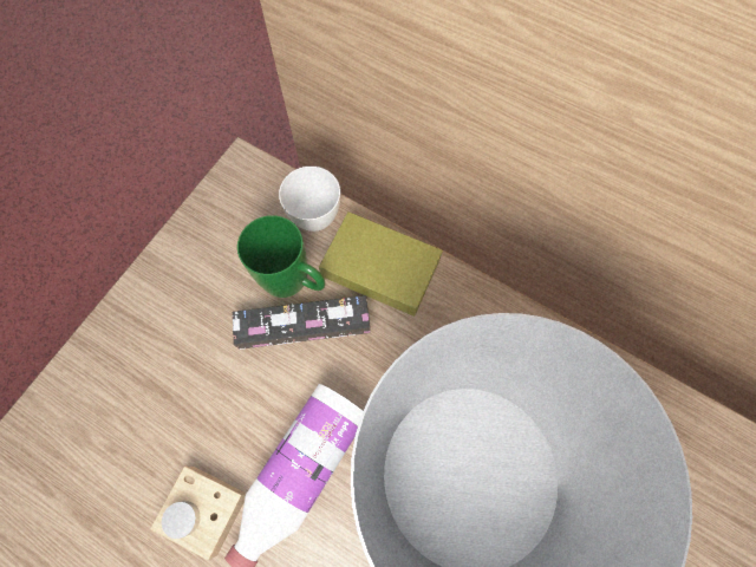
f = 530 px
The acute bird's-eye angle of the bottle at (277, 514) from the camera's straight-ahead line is 31°.
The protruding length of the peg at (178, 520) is 1.7 cm.
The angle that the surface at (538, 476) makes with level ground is 0°.
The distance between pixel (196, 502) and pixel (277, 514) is 9.3 cm.
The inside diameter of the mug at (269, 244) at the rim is 6.8 cm.
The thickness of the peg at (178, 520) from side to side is 3.3 cm.
